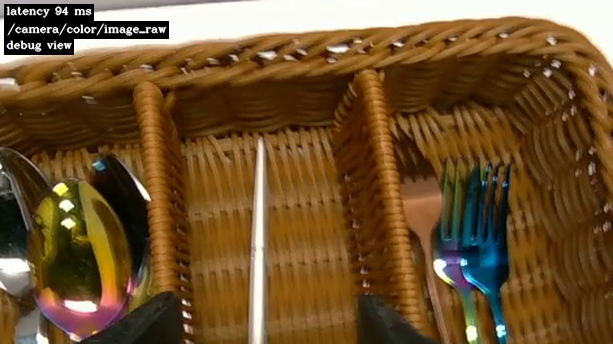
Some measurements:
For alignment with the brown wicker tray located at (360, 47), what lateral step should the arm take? 3.5 centimeters right.
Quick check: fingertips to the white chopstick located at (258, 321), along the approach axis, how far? ~3.6 centimeters.
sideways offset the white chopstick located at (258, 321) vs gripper 0.7 centimeters left.
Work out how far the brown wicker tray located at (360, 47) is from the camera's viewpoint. ~20.3 centimeters.
